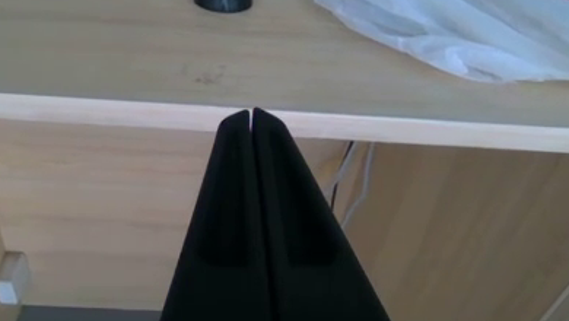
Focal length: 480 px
Input: Tell me how far into the scene the bag at (509, 5) sits, measured from the camera.
Output: 0.324 meters.
Input: What's the camera's distance to the spot at (156, 223)?
Output: 1.007 meters.
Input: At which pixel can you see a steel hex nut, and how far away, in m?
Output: No steel hex nut visible.
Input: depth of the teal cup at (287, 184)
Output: No teal cup visible.
Input: distance from camera to the spot at (272, 72)?
Output: 0.333 meters.
